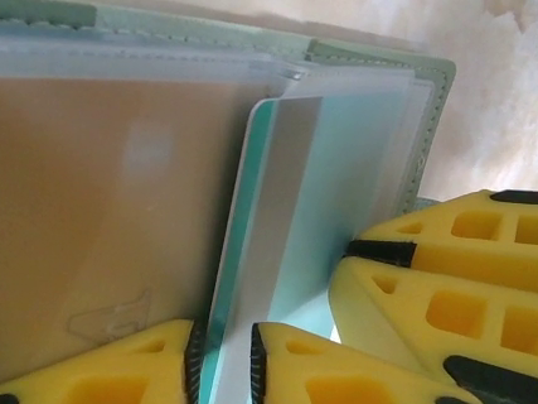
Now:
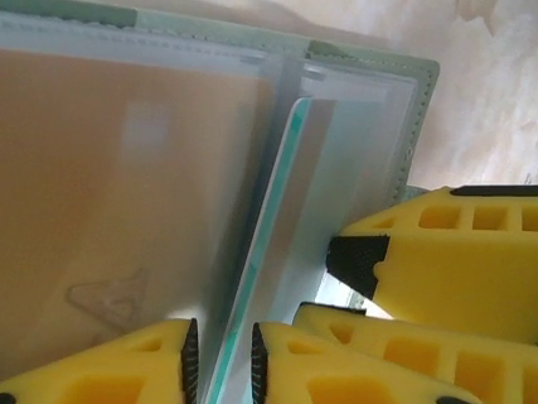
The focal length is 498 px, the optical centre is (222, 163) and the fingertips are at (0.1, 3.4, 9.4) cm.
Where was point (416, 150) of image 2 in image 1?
[428, 160]
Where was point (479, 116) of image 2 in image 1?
[504, 120]
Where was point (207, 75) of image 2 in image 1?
[196, 85]
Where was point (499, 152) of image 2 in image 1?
[523, 157]
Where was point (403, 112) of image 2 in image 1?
[418, 118]
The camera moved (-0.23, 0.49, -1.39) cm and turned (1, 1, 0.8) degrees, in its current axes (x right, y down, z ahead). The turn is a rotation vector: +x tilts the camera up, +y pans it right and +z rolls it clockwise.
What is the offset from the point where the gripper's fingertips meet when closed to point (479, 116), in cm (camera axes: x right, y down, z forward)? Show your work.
Same point in image 1: (504, 120)
Lens distortion: small
Without the rotation = (504, 120) rotated by (-1, -1, -0.8) degrees = (492, 125)
Parallax in x = 492 − 479 = 13 px
Pixels from centre = 492 − 222 = 270 px
Depth = (focal length × move right − pixels from centre × move ahead) ÷ parallax = (498 × (-0.23) − 270 × (-1.39)) ÷ 13 = (-114.54 − (-375.3)) ÷ 13 = 260.76 ÷ 13 = 20.1 cm
Right of the camera = (x − centre x) × depth ÷ focal length = (479 − 222) × 20.1 ÷ 498 = 10.4 cm
Down from the camera = (y − centre y) × depth ÷ focal length = (116 − 163) × 20.1 ÷ 498 = -1.9 cm
From the fingertips = (right, down, depth) − fingertips = (10.4, -1.9, 20.1) − (0.1, 3.4, 9.4) = (10.3, -5.3, 10.7) cm
Between the fingers? no
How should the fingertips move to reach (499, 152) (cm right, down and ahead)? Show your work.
Same point in image 1: (523, 157)
Lens distortion: small
Without the rotation = (523, 157) rotated by (-1, -1, -0.8) degrees = (511, 162)
Parallax in x = 511 − 499 = 12 px
Pixels from centre = 511 − 222 = 289 px
Depth = (focal length × move right − pixels from centre × move ahead) ÷ parallax = (498 × (-0.23) − 289 × (-1.39)) ÷ 12 = (-114.54 − (-401.71)) ÷ 12 = 287.17 ÷ 12 = 23.9 cm
Right of the camera ≈ 13.5 cm
Down from the camera ≈ -0.5 cm
From the fingertips = (right, down, depth) − fingertips = (13.5, -0.5, 23.9) − (0.1, 3.4, 9.4) = (13.4, -3.9, 14.5) cm
Between the fingers? no
